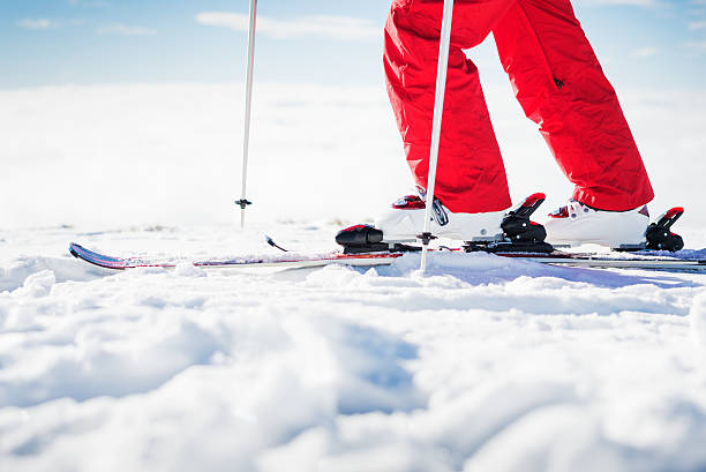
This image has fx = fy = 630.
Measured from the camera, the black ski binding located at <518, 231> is 1.56 metres away.
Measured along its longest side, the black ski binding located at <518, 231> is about 0.23 metres.
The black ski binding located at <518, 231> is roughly 0.11 metres across.
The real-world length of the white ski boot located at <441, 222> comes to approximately 0.29 metres.
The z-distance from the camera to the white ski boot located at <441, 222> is 1.47 metres.
